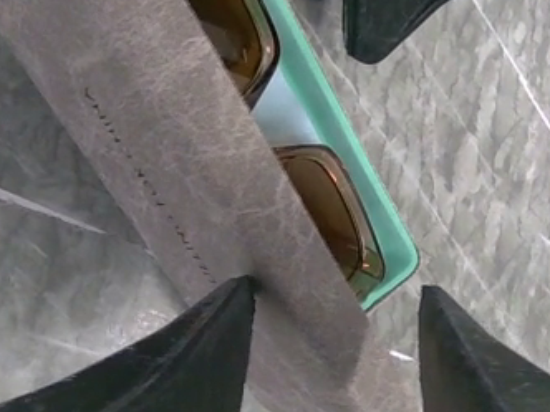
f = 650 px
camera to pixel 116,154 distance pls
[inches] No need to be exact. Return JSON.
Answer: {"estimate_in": 6}
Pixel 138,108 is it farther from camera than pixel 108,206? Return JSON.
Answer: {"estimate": false}
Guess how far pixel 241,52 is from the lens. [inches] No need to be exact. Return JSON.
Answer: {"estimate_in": 8}
